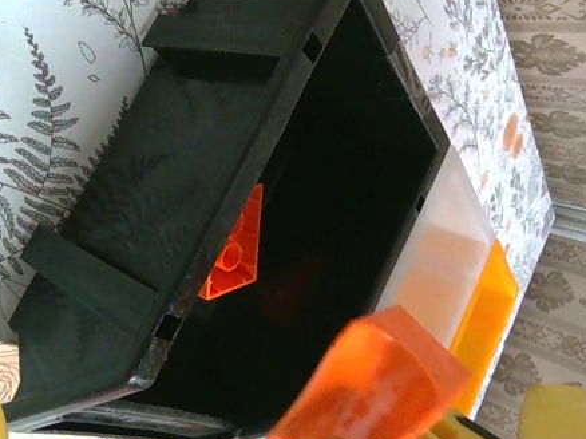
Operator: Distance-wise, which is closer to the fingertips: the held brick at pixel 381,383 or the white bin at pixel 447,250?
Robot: held brick
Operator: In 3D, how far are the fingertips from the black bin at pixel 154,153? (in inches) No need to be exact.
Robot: 4
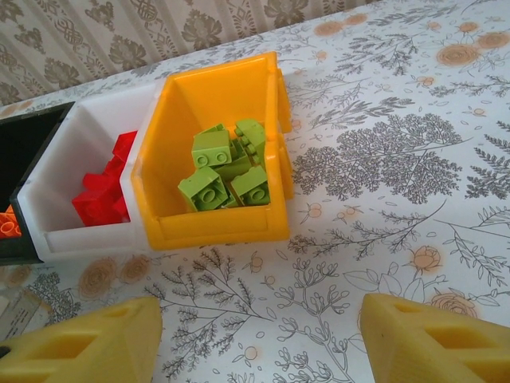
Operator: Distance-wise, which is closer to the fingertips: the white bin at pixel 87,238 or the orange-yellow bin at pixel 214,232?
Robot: orange-yellow bin
